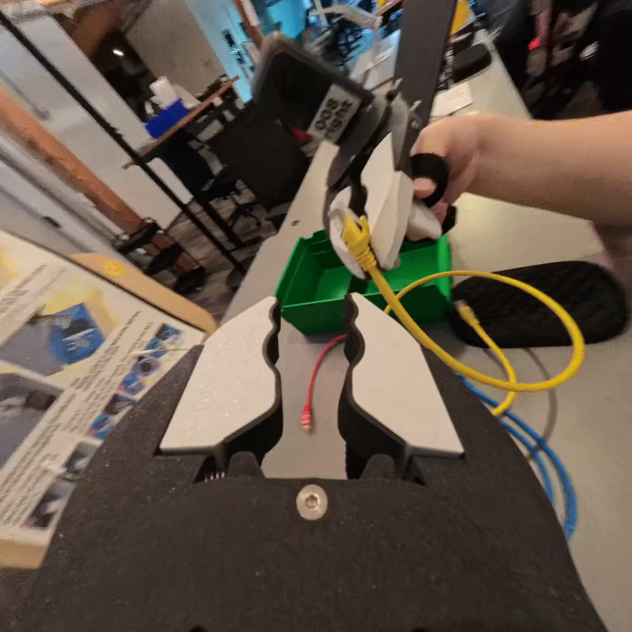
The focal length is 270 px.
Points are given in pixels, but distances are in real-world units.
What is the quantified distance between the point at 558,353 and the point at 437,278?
172 millimetres

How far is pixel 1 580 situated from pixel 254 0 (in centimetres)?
700.7

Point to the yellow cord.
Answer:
(479, 372)

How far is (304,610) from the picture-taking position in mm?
38

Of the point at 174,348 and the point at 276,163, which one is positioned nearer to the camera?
the point at 174,348

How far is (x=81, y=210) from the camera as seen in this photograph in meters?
3.71

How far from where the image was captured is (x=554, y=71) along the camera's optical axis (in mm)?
1449

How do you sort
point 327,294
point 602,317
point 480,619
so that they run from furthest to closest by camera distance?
point 327,294 > point 602,317 > point 480,619

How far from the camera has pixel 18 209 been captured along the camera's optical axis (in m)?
2.93

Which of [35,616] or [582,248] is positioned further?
[582,248]

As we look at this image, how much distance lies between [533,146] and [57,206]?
457.0cm

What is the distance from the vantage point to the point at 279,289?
513mm

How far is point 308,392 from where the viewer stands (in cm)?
44.4

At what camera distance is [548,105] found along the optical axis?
150.8cm

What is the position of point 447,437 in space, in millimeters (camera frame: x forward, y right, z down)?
(65, 32, 30)

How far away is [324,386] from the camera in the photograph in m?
0.45

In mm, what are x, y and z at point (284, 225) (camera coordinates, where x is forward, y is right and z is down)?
(997, -117, -340)

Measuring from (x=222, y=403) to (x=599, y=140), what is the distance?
335mm
